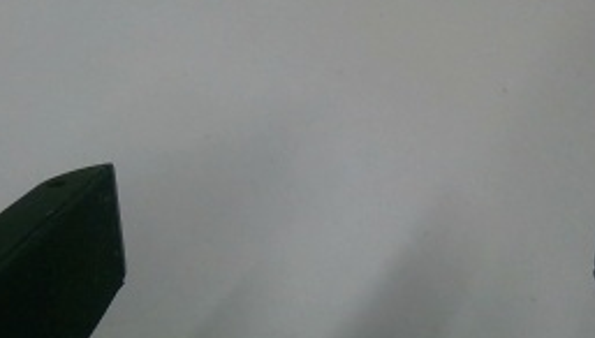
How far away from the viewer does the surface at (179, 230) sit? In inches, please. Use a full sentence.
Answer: From the lens, the surface at (179, 230) is about 5.7 inches away.
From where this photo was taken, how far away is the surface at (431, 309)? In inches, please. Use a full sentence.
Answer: From the lens, the surface at (431, 309) is about 5.7 inches away.
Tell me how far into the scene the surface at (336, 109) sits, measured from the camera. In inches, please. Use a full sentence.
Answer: Measured from the camera, the surface at (336, 109) is 7.2 inches away.
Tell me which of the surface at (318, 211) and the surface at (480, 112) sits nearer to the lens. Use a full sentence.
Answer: Of the surface at (318, 211) and the surface at (480, 112), the shallower in depth is the surface at (318, 211).
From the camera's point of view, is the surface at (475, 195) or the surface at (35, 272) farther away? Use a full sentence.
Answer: Of the surface at (35, 272) and the surface at (475, 195), the more distant from the viewpoint is the surface at (475, 195).
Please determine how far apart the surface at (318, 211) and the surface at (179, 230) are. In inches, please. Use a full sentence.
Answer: The surface at (318, 211) and the surface at (179, 230) are 1.7 inches apart.
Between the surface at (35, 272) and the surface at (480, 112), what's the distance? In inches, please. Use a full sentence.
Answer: The 3D distance between the surface at (35, 272) and the surface at (480, 112) comes to 6.7 inches.
